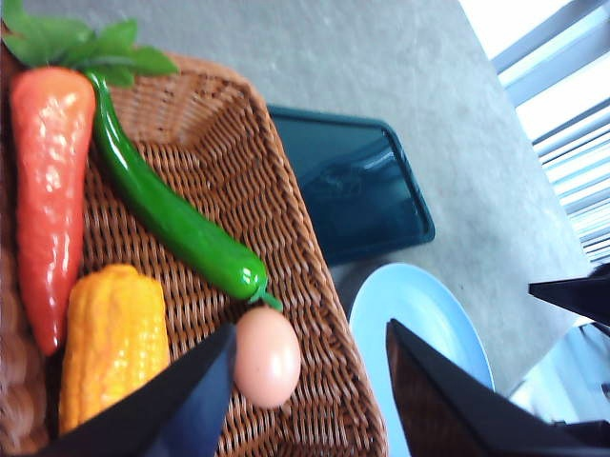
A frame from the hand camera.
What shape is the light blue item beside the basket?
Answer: Round or oval
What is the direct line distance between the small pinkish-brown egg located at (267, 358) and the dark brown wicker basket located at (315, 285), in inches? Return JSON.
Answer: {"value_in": 2.4}
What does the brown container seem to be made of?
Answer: Woven wicker
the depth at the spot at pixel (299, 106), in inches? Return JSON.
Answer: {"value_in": 18.0}
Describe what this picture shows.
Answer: A gripper's dark fingers are above a brown basket holding a carrot, a long green vegetable, a yellow-orange item like corn and an egg, with a dark teal tray and a light blue plate beside it on a grey surface.
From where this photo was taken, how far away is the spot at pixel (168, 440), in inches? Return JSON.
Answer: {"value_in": 3.1}
